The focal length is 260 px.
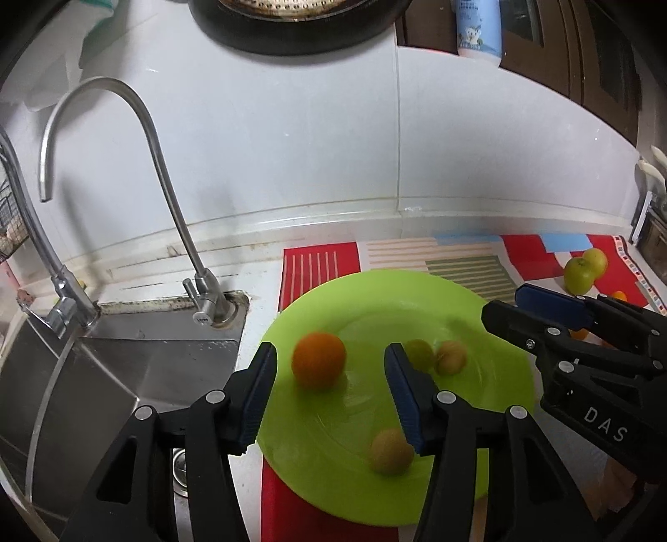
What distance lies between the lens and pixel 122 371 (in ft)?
0.729

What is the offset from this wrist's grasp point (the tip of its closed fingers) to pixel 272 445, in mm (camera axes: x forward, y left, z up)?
(5, 37, -68)

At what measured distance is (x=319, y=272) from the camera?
276mm

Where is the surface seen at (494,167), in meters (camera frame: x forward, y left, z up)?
(0.261, -0.214, 0.152)

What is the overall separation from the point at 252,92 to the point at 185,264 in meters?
0.240

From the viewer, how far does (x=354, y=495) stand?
111 millimetres

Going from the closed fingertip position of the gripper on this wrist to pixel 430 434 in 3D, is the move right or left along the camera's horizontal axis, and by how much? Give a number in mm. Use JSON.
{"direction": "right", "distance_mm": 31}

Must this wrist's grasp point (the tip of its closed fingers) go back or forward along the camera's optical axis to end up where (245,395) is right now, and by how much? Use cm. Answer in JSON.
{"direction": "back", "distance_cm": 5.0}

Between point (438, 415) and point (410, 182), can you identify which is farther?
point (410, 182)

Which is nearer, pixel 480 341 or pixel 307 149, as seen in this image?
pixel 480 341

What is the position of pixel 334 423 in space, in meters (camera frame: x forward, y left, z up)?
(0.159, -0.003, -0.097)

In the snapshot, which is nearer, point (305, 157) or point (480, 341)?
point (480, 341)

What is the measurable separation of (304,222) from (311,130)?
0.356ft

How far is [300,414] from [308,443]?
2.2cm

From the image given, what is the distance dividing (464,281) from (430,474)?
0.673 ft

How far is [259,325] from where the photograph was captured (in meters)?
0.243

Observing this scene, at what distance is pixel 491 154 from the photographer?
9.81 inches

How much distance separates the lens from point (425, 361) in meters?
0.171

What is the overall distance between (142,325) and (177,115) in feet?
0.868

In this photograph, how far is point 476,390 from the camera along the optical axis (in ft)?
0.531

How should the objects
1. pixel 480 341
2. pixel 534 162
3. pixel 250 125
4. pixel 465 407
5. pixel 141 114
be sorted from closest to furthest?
pixel 465 407 < pixel 141 114 < pixel 480 341 < pixel 250 125 < pixel 534 162

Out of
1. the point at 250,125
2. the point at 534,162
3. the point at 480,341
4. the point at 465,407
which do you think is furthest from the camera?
the point at 534,162

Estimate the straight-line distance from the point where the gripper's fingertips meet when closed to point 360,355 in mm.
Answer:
77

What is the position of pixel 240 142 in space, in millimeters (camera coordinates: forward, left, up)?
(238, 99, 154)

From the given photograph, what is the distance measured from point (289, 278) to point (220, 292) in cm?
7.7

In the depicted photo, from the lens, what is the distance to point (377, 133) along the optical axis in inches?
9.45

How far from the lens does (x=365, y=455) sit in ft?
0.452
